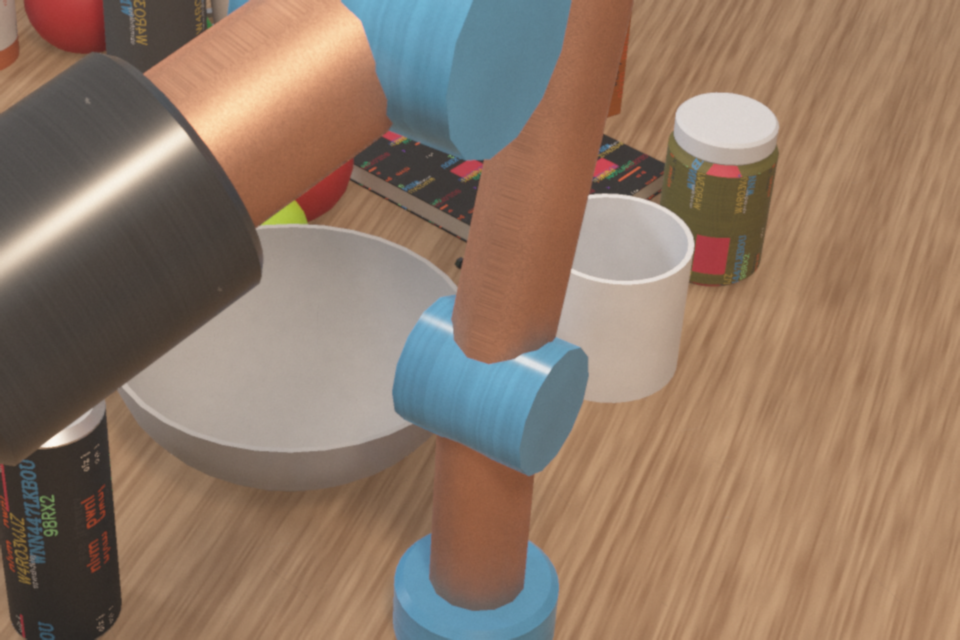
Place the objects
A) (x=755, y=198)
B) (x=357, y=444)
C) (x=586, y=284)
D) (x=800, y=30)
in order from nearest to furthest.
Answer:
(x=357, y=444), (x=586, y=284), (x=755, y=198), (x=800, y=30)

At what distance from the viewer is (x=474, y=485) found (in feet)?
2.858

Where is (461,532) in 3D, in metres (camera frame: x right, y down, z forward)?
(-0.008, 0.096, 0.890)

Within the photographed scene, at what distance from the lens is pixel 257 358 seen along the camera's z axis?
1102 mm

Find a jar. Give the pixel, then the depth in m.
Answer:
(722, 182), 1.137 m

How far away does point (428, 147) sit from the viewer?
4.163 ft

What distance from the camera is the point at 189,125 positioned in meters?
0.447

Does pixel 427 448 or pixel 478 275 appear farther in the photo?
pixel 427 448

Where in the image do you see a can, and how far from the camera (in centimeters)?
[62, 536], 88.4 centimeters

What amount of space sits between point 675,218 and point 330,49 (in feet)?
2.125

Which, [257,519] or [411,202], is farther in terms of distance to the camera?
[411,202]

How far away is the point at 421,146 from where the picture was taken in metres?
1.269

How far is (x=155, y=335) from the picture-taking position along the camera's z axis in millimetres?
454

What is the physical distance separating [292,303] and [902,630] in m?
0.381

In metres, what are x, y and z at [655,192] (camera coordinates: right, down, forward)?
(0.113, -0.082, 1.266)

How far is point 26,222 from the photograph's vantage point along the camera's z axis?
17.03 inches

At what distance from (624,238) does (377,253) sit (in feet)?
0.469

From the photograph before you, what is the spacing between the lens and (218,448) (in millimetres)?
958

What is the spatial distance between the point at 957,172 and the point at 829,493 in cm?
34.6
